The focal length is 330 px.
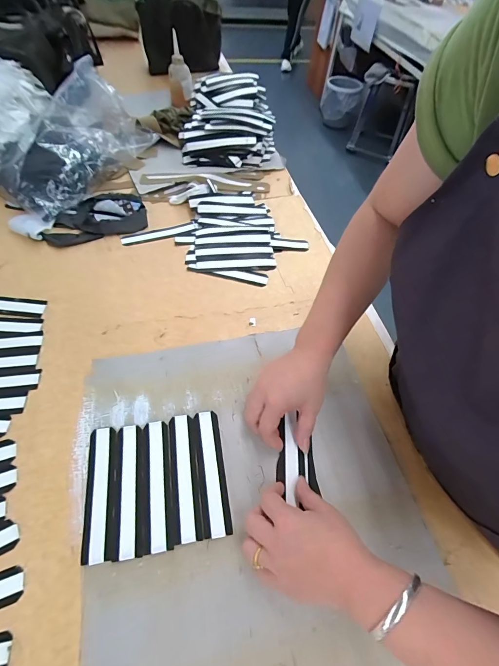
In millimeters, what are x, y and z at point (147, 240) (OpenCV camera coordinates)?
(-193, -175, 621)

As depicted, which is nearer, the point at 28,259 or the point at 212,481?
the point at 212,481

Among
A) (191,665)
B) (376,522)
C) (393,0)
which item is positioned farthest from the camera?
(393,0)

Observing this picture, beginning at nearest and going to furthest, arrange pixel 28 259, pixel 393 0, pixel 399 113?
pixel 28 259
pixel 393 0
pixel 399 113

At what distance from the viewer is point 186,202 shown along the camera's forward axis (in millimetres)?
681

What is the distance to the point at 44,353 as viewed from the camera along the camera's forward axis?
1.529 ft

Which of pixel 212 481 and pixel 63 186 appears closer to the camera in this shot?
pixel 212 481

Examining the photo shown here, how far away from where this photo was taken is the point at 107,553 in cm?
34.0

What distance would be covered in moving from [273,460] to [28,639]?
0.28 metres

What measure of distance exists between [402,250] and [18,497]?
467mm

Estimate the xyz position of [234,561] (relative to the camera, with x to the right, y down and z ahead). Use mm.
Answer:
(-15, 237, 342)

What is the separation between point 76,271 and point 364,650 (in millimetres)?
613

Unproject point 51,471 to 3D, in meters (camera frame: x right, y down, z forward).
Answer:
(-0.230, 0.161, 0.382)

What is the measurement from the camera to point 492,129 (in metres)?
0.18

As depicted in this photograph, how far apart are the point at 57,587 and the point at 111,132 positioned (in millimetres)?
851

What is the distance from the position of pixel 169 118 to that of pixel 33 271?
1.829ft

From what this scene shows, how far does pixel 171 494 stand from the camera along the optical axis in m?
0.38

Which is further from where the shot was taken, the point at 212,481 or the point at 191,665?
the point at 212,481

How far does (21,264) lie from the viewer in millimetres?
543

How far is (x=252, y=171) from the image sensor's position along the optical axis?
2.472ft

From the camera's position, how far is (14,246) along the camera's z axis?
56.7 cm

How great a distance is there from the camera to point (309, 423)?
39.1 cm

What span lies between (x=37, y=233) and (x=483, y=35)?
64.3 centimetres
